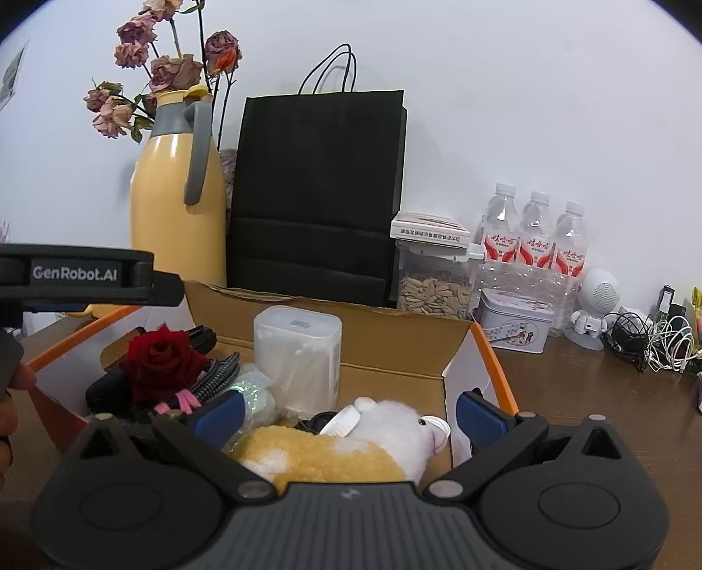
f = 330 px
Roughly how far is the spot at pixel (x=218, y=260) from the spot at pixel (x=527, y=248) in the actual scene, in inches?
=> 17.7 in
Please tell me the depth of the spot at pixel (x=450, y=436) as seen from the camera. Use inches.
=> 9.5 in
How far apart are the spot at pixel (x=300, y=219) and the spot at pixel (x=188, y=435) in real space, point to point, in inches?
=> 16.3 in
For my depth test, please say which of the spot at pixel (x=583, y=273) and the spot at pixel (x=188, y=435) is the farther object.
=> the spot at pixel (x=583, y=273)
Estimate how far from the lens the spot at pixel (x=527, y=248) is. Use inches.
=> 17.4 in
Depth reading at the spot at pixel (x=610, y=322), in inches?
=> 17.6 in
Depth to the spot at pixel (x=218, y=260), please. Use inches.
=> 16.0 in
